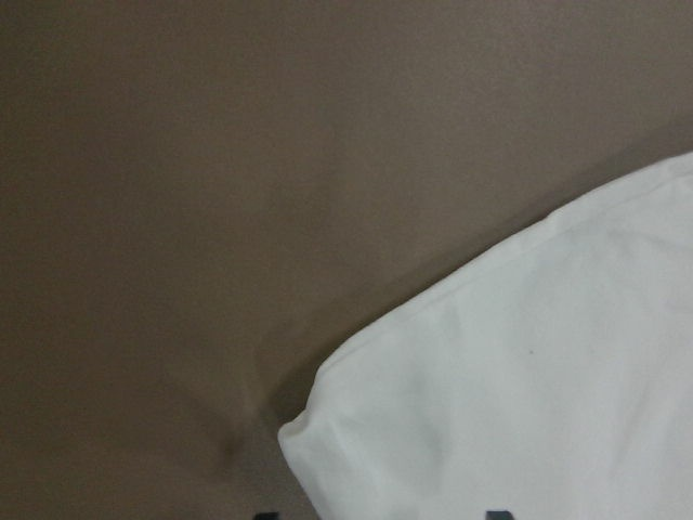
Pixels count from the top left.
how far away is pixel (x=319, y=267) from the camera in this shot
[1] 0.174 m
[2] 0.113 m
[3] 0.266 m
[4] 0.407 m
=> 1
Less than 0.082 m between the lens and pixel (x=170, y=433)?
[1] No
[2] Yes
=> 1
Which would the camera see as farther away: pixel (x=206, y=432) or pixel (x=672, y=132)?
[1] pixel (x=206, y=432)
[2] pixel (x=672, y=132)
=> 2
